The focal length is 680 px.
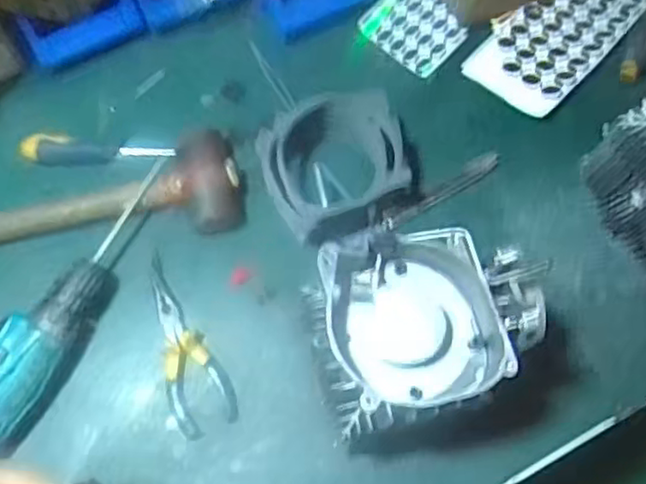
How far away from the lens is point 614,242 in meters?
0.674

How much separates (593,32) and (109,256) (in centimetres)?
56.6

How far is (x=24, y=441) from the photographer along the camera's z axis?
0.598m

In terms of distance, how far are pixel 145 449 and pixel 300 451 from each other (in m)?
0.139

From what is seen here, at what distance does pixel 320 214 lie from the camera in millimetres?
621

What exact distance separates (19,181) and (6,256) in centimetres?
8.3

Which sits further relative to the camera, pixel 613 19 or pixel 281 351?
pixel 613 19

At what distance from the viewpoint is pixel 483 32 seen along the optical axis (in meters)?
0.761

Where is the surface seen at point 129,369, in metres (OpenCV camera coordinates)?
(-0.179, 0.119, 0.626)

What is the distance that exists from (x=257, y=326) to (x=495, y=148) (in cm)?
30.4

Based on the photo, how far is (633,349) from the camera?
0.648 meters

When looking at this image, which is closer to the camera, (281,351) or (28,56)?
(281,351)

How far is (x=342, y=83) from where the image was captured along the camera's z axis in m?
0.742

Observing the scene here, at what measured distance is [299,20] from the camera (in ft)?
2.441

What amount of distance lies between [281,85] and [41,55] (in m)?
0.255

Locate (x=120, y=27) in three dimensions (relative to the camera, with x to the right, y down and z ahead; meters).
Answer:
(-0.217, -0.230, 0.724)

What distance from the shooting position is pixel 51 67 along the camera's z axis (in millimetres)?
725

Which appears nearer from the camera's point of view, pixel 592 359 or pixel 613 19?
pixel 592 359

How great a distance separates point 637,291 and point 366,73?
0.352 meters

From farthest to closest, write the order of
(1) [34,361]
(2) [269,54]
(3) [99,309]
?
(2) [269,54]
(3) [99,309]
(1) [34,361]

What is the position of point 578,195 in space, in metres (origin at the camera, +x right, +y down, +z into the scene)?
(0.258, -0.047, 0.693)

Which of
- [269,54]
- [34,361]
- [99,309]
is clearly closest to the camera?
[34,361]

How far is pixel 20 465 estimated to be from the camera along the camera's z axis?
59.1cm
